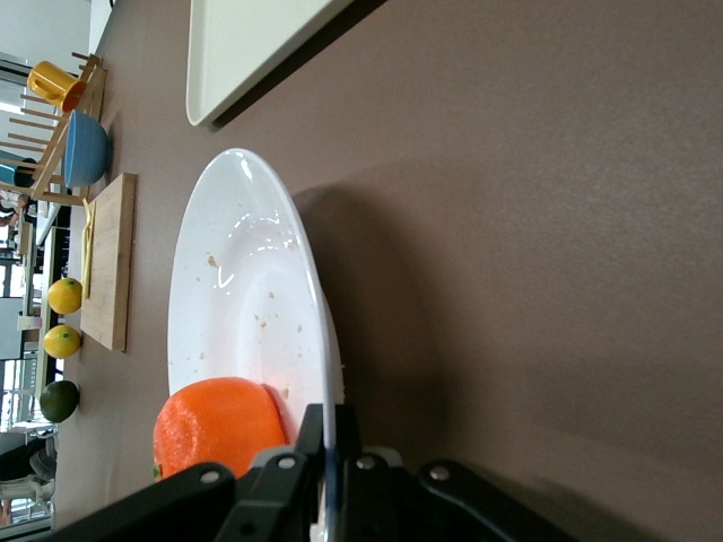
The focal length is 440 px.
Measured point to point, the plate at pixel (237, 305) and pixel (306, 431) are 14 cm apart.
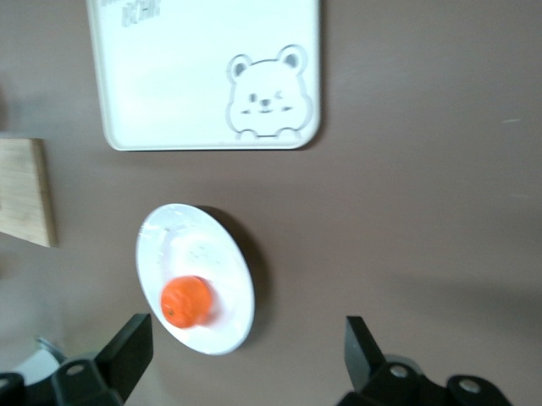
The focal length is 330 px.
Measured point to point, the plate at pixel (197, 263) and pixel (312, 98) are 29 cm apart.
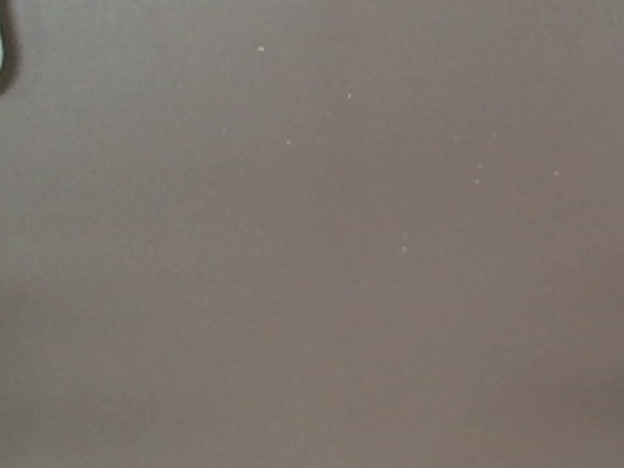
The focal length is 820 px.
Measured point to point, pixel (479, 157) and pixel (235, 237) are 18 cm apart.
